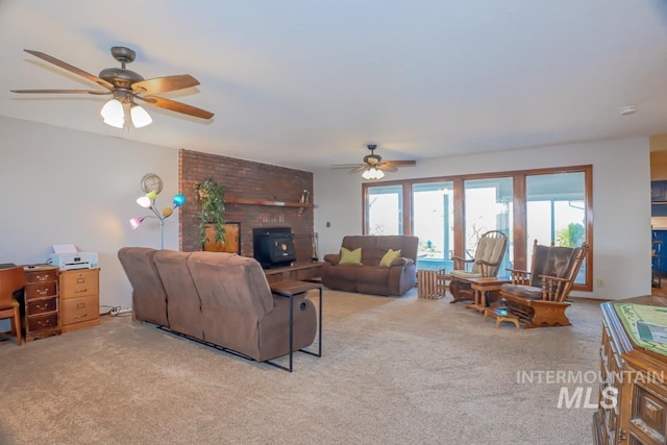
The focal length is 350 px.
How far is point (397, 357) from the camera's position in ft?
10.6

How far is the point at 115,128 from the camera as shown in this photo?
15.0 ft

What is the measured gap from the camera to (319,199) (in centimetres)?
852

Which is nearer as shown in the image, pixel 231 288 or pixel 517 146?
pixel 231 288

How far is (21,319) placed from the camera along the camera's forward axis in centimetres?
391

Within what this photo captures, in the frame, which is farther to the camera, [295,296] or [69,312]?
[69,312]

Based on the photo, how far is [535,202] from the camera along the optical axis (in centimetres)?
612

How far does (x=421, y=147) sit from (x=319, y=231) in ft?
11.5

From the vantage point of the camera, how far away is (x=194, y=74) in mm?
2947

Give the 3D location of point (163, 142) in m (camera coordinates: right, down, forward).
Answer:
(-2.60, -1.22, 5.35)

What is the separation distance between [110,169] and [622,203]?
24.9ft

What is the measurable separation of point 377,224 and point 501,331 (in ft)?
13.5

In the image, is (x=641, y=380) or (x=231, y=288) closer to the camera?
(x=641, y=380)

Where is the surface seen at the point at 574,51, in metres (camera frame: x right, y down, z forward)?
(1.76, -1.25, 2.57)

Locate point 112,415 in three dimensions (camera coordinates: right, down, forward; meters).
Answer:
(-1.46, 1.27, 2.31)

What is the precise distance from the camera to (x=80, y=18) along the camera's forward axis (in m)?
2.12

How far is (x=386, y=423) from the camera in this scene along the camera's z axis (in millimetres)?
2188

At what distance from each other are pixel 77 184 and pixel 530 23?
17.3 feet

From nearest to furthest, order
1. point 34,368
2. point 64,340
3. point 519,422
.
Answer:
point 519,422 → point 34,368 → point 64,340

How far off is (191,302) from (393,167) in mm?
3909

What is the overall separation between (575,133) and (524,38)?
3.44m

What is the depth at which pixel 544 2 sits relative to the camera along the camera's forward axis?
1987 mm

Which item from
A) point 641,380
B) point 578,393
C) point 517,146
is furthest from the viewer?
point 517,146
